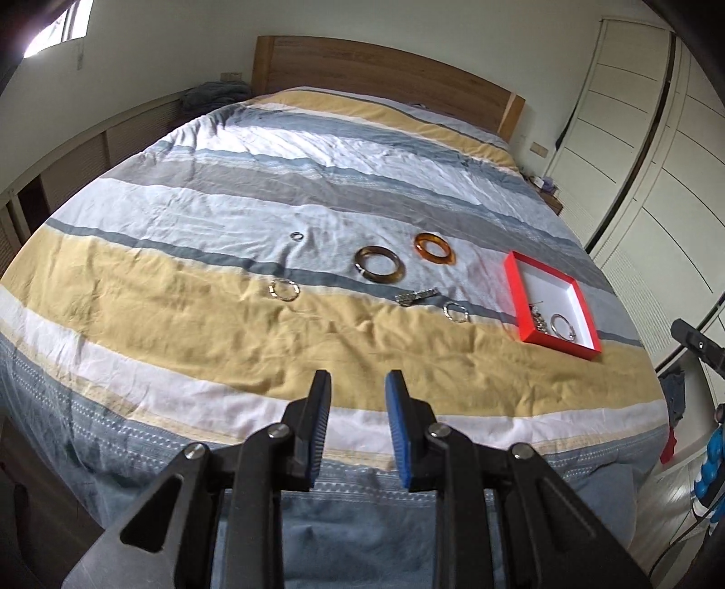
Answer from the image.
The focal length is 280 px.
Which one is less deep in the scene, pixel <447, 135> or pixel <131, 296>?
pixel <131, 296>
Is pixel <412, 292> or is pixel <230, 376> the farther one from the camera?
pixel <412, 292>
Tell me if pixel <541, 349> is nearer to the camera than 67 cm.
yes
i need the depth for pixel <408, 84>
136.2 cm
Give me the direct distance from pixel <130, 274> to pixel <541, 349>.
64.8 cm
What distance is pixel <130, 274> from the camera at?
30.2 cm
